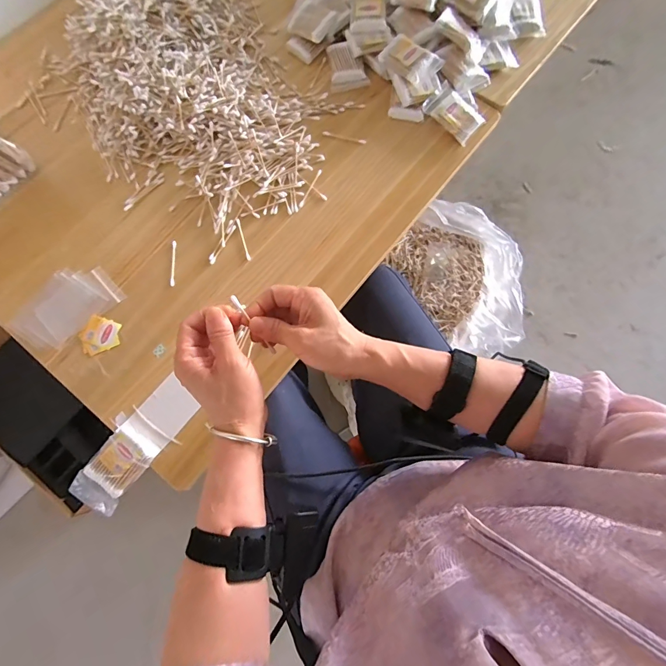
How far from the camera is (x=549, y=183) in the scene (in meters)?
1.170

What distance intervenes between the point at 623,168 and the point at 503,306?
70.6 cm

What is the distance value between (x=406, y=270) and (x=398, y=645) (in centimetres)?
89.1

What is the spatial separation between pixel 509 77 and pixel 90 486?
936 mm

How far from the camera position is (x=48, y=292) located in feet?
1.840

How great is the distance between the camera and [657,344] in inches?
40.20

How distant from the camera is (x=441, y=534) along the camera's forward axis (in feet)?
0.859

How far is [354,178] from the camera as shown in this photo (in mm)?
600

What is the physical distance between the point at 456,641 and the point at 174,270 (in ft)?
1.804

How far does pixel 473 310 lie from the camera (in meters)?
0.966

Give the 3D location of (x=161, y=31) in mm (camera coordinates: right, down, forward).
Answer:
(-290, -509, 608)

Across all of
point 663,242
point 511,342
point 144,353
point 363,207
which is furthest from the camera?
point 663,242

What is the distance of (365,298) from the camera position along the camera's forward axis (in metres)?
0.592

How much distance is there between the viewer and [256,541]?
0.944ft

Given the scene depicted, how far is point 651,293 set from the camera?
3.454 feet

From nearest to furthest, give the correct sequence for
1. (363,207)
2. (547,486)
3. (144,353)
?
1. (547,486)
2. (144,353)
3. (363,207)

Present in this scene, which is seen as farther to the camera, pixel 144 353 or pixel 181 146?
pixel 181 146

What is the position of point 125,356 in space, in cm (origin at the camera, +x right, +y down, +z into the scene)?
(-30.6, 3.5, 53.1)

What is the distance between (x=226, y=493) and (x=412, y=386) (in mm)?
184

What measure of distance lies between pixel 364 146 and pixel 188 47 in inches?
13.61

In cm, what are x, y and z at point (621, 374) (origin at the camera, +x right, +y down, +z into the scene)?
(81.8, 11.8, 101.9)

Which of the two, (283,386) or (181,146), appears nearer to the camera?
(283,386)

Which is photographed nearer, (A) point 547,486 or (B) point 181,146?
(A) point 547,486
